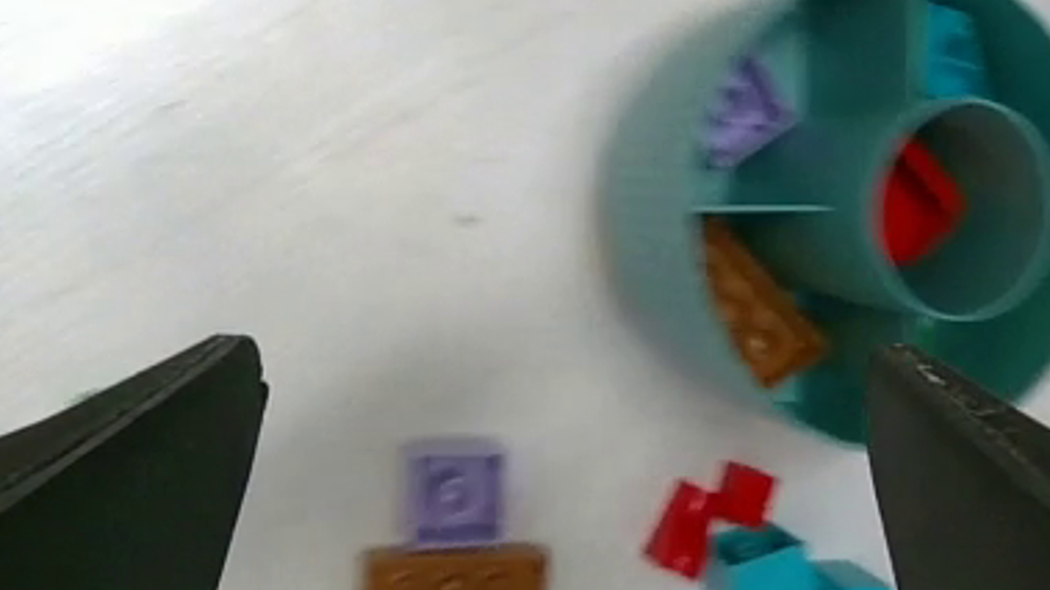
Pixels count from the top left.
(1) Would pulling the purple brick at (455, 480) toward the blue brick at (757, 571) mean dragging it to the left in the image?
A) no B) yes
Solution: A
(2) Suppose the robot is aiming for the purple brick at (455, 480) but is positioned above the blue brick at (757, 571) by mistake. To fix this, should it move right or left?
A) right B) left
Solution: B
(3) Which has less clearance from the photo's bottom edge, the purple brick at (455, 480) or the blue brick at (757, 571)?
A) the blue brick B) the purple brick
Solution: A
